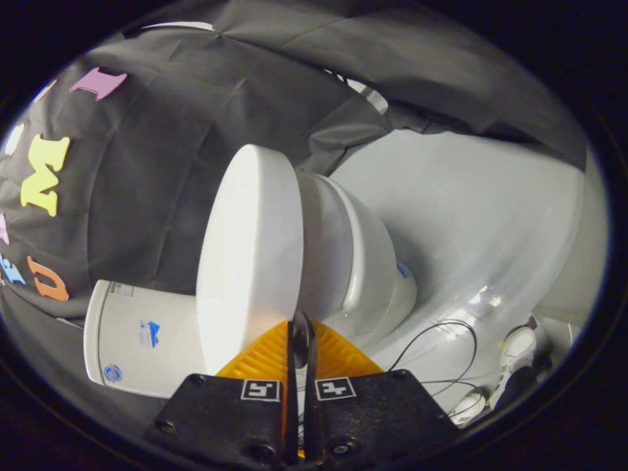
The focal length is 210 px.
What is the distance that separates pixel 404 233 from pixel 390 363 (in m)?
0.404

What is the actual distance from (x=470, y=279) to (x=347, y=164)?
71.7cm

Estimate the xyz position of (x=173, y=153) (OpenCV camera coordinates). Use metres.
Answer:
(-0.527, -0.366, 0.611)

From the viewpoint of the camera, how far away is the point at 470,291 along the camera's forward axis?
35.4 centimetres

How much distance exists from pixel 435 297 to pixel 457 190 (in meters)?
0.326

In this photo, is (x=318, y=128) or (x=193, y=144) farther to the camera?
(x=318, y=128)

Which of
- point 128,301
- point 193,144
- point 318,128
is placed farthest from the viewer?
point 318,128

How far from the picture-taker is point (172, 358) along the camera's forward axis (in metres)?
0.298

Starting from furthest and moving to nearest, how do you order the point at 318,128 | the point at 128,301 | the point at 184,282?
the point at 184,282 → the point at 318,128 → the point at 128,301

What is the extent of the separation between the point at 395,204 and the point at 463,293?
0.362 metres

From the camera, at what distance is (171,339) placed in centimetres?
34.3

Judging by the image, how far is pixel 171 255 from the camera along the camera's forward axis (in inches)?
33.33

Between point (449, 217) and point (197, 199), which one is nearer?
point (449, 217)

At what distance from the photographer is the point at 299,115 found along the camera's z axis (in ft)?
2.306

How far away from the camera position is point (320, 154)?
851mm

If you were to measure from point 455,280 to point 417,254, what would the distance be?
13.8 centimetres

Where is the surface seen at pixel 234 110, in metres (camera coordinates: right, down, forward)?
(-0.285, -0.538, 0.611)

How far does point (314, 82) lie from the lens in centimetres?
58.0

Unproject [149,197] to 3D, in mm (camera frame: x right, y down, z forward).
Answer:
(-660, -183, 645)

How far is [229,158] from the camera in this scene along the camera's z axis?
752 mm

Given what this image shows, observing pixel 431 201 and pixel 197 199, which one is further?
pixel 197 199

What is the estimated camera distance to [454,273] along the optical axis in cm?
40.5

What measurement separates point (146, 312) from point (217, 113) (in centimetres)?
78.6
